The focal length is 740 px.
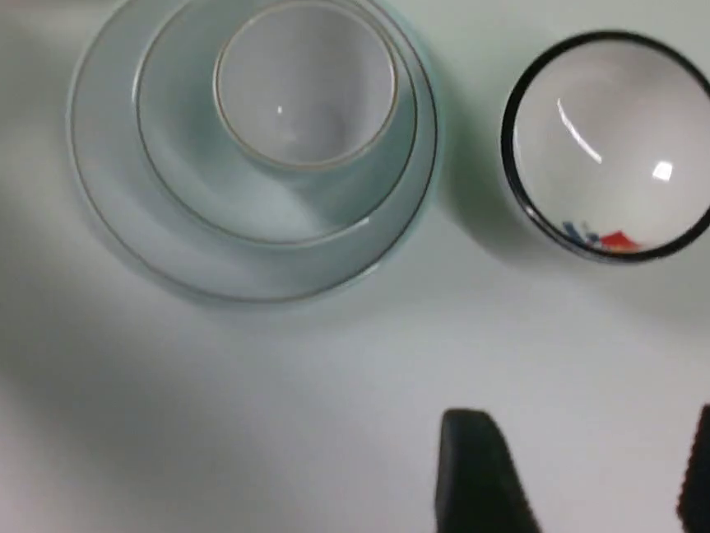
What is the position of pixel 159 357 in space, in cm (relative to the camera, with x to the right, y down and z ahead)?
(-9.5, 4.4, 35.8)

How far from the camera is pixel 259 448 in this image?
0.363m

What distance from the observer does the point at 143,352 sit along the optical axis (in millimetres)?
357

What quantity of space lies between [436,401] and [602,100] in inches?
6.75

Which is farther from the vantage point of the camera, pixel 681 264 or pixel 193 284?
pixel 681 264

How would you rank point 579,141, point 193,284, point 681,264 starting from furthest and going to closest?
point 681,264 → point 579,141 → point 193,284

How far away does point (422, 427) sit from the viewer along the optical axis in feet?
1.239

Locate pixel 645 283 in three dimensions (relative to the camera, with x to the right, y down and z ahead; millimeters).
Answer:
(154, 9, 405)

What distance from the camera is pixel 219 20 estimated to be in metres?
0.344

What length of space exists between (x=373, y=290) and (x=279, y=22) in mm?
142

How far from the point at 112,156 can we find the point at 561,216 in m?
0.216

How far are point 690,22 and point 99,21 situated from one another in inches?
12.50

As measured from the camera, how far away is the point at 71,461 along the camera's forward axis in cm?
34.7

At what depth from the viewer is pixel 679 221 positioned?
0.358 metres

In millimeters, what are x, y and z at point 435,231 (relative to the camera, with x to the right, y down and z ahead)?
(42, -18, 389)

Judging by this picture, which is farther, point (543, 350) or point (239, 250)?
point (543, 350)

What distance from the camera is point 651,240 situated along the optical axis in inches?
13.96

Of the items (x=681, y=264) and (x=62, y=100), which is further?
(x=681, y=264)

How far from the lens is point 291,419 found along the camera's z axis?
0.367m

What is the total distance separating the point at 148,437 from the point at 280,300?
0.298ft

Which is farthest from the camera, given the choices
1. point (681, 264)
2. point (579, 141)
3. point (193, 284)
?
point (681, 264)

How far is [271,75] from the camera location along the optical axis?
311 millimetres

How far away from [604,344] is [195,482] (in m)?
0.221
